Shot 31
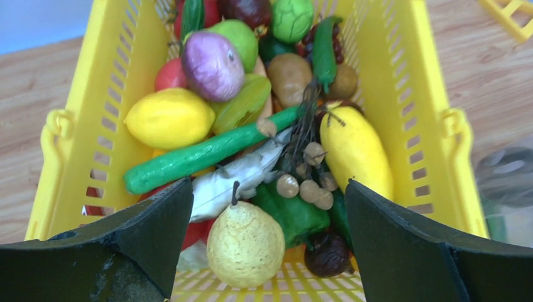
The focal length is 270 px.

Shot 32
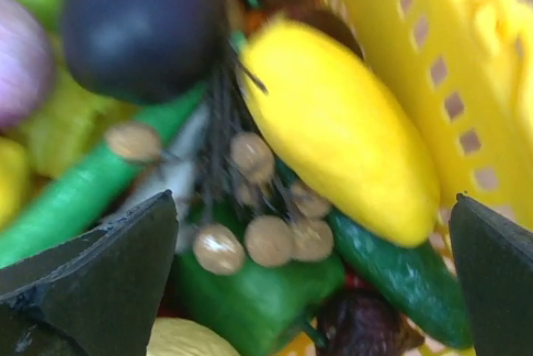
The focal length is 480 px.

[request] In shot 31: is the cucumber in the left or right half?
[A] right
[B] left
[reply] B
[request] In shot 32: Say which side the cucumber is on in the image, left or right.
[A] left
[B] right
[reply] B
